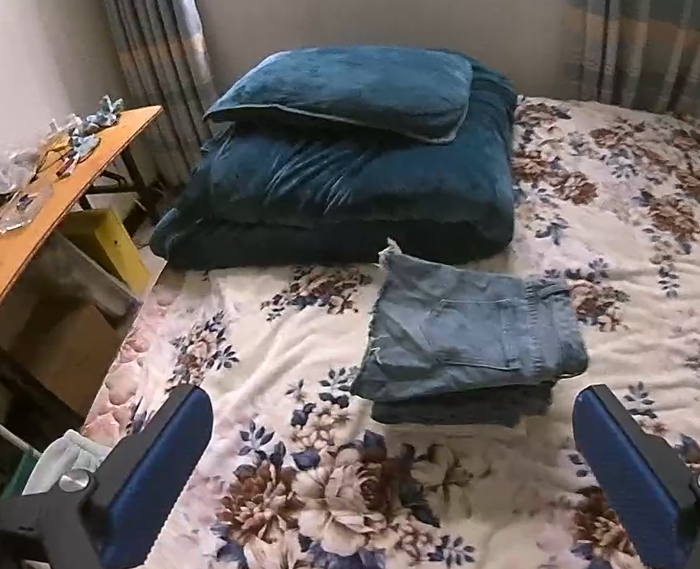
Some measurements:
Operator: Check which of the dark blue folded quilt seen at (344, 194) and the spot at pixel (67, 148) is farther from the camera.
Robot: The spot at pixel (67, 148) is further away.
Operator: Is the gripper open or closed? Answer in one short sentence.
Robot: The gripper is open.
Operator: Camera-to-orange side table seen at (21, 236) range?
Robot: Around 1.013 metres.
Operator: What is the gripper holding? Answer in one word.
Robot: Nothing
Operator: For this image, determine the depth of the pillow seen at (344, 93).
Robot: Around 1.027 metres.
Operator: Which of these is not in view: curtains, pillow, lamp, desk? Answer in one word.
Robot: Lamp
